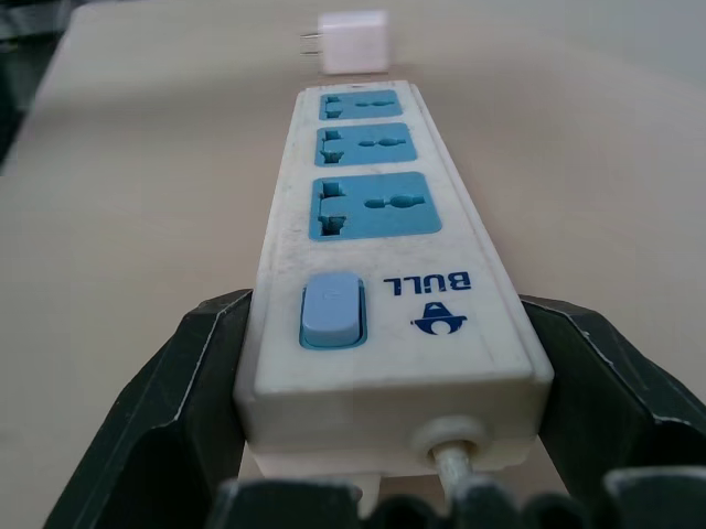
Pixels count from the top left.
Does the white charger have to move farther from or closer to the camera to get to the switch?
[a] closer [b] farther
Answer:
[a] closer
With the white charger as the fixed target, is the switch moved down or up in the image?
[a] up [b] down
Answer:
[a] up
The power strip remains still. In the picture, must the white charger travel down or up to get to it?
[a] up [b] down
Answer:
[b] down
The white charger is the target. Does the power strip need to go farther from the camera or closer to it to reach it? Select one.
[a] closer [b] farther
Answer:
[b] farther
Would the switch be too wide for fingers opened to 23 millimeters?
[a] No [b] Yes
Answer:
[a] No
